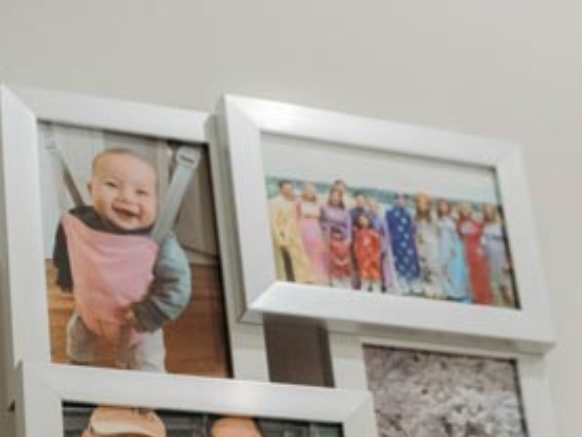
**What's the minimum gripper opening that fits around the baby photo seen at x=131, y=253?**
Best guess: 0.1 m.

